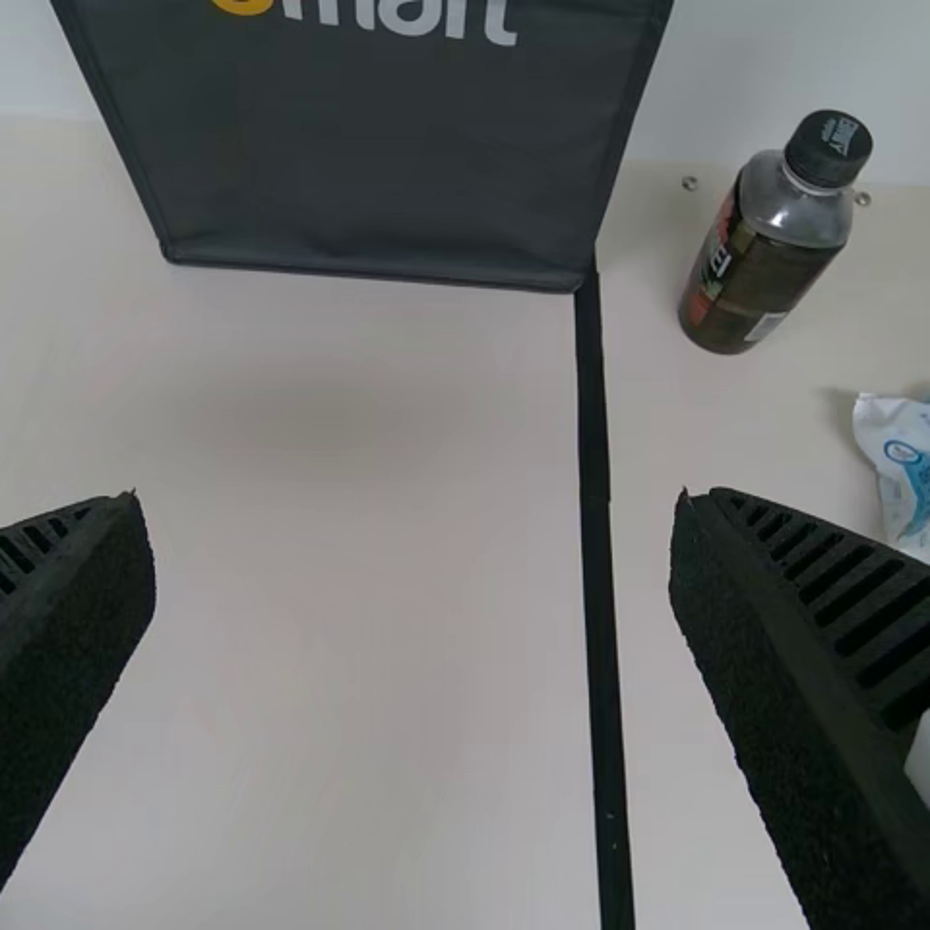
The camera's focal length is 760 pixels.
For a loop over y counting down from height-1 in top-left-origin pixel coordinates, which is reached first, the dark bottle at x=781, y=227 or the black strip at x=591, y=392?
the black strip
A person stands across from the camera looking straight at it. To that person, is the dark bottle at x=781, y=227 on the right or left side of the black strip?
left
